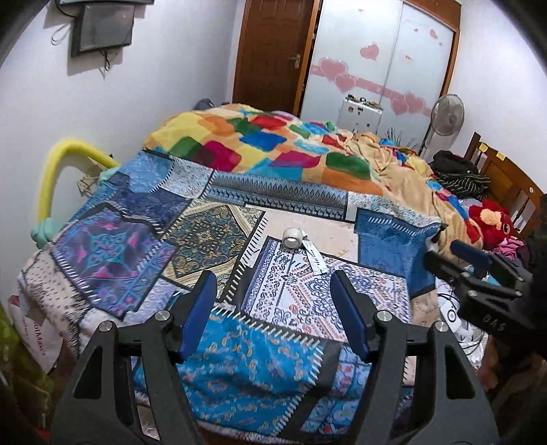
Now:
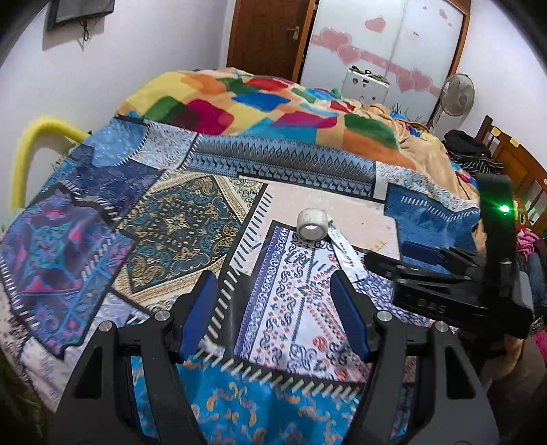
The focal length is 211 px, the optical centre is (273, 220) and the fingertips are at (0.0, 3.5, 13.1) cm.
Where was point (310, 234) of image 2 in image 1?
[290, 244]
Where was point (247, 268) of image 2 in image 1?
[250, 263]
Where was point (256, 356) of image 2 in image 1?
[254, 313]
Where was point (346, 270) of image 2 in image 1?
[314, 267]
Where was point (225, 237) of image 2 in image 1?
[237, 245]
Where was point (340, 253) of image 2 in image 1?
[311, 256]
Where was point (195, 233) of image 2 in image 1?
[217, 243]
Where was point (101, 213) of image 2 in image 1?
[150, 228]
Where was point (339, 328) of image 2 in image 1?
[307, 301]
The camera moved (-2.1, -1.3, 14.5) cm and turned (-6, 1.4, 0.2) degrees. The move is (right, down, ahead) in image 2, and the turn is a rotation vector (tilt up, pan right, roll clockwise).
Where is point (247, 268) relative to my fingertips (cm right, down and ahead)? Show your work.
Match in image 1: (250, 263)
Lens distortion: small
Corrected for the turn = (250, 263) rotated by (6, -1.4, -0.2) degrees = (245, 241)
Disparity in y = 241 − 268 = -27 px
Pixels from centre = 241 − 220 = 21 px
Depth = (focal length × move down − pixels from centre × move ahead) ÷ disparity = (211 × (-1.3) − 21 × 14.5) ÷ (-27) = (-274.3 − 304.5) ÷ (-27) = -578.8 ÷ (-27) = 21.4 cm
Right of the camera ≈ -2.8 cm
Down from the camera ≈ 5.0 cm
From the fingertips = (right, down, depth) − fingertips = (-2.8, 5.0, 21.4) − (0.0, 3.5, 13.1) = (-2.8, 1.5, 8.3) cm
Would closing now pinch that exact spot? no
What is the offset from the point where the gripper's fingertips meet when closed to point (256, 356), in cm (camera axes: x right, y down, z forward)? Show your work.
Match in image 1: (254, 313)
Lens distortion: too large to triangulate
Depth by eye ≈ 15.7 cm
Right of the camera ≈ -1.5 cm
Down from the camera ≈ 12.0 cm
From the fingertips = (right, down, depth) − fingertips = (-1.5, 12.0, 15.7) − (0.0, 3.5, 13.1) = (-1.5, 8.5, 2.6) cm
Would closing now pinch that exact spot? no
